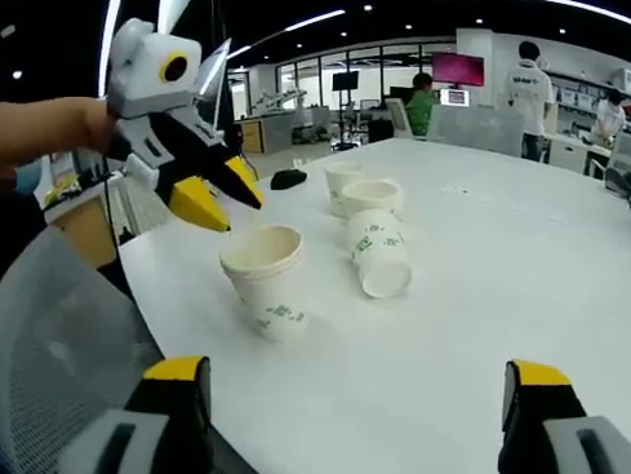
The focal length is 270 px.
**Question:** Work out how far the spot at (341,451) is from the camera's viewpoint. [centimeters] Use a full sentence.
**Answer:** Along the camera's viewing axis, the spot at (341,451) is 14.7 centimeters out.

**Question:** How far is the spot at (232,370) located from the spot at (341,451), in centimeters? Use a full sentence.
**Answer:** The vector from the spot at (232,370) to the spot at (341,451) has a length of 12.2 centimeters.

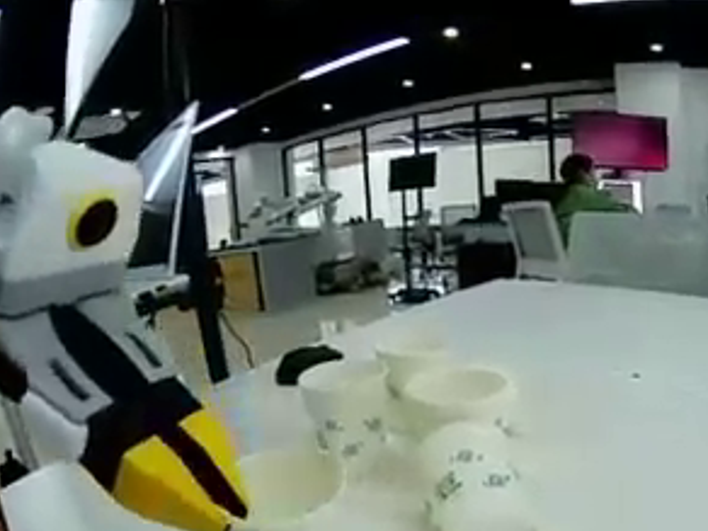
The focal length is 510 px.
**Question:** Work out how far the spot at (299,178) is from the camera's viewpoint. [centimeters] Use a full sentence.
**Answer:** Along the camera's viewing axis, the spot at (299,178) is 596.8 centimeters out.

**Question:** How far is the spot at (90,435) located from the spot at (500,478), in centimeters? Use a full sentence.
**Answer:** The vector from the spot at (90,435) to the spot at (500,478) has a length of 21.6 centimeters.

